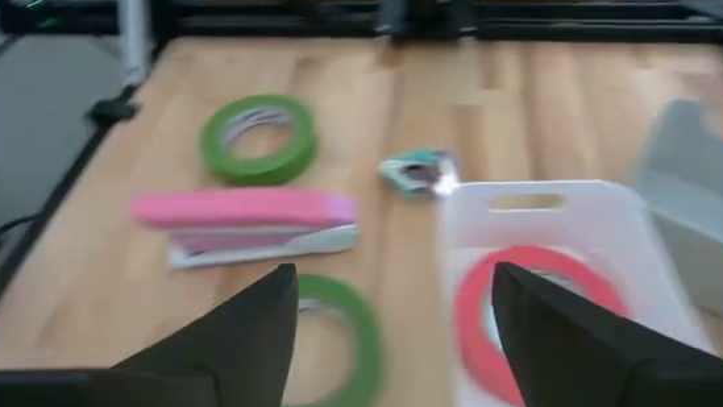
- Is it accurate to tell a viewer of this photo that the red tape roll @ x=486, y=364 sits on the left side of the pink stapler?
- no
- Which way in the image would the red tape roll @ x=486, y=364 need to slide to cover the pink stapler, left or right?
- left
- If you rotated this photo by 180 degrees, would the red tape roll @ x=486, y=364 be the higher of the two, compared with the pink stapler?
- yes
